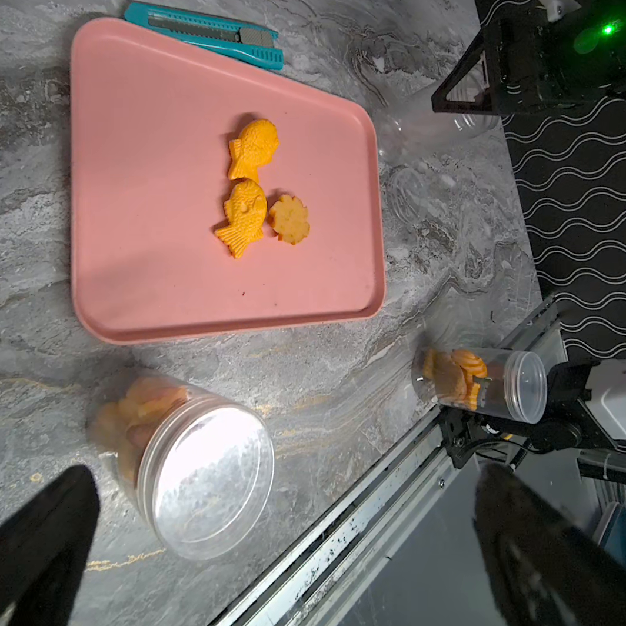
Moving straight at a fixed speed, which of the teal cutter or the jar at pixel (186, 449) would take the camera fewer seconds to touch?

the jar

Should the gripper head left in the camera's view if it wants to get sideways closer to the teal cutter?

yes

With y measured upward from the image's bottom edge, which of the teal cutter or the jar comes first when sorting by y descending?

the teal cutter

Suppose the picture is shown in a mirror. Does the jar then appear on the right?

yes

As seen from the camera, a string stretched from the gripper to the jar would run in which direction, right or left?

left

